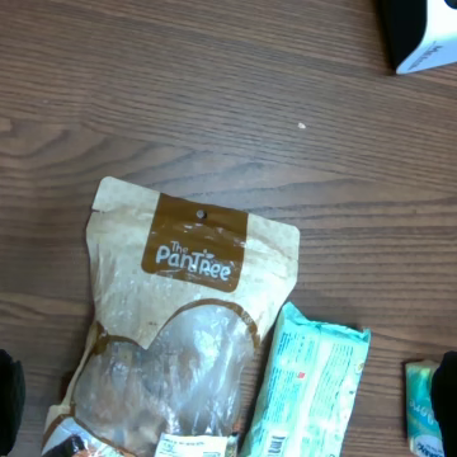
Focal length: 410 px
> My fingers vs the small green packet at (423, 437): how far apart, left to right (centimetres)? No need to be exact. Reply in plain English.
Lining my fingers up with the small green packet at (423, 437) takes a sideways move of 17cm to the right.
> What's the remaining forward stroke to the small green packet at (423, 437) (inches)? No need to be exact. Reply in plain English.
Along where the gripper points, the separation between its tips and the small green packet at (423, 437) is 6in.
